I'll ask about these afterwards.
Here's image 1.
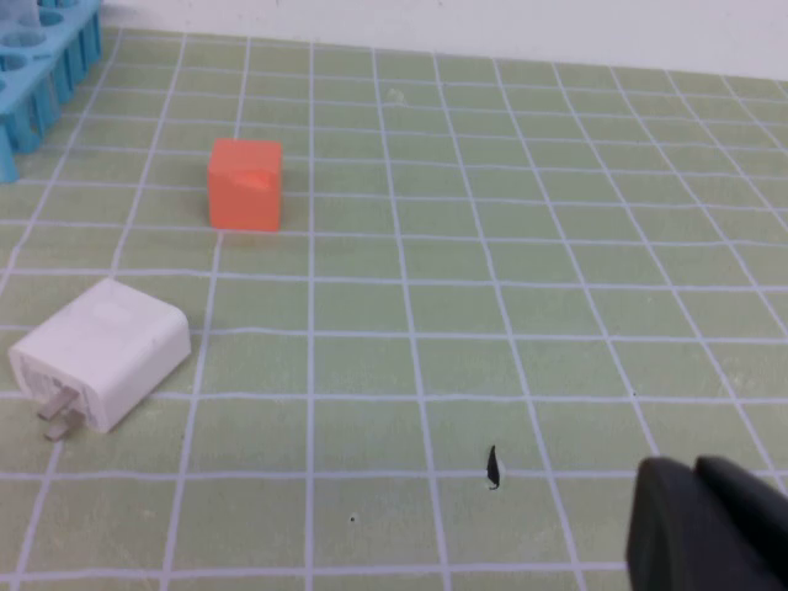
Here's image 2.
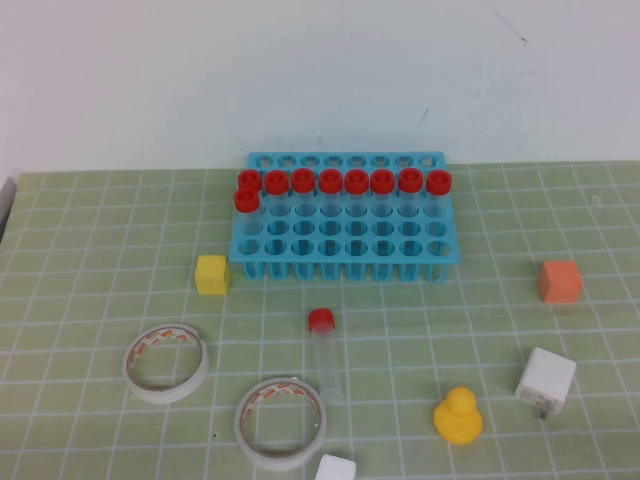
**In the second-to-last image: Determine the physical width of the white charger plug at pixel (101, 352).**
6.5 cm

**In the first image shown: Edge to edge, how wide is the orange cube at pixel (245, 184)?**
3.7 cm

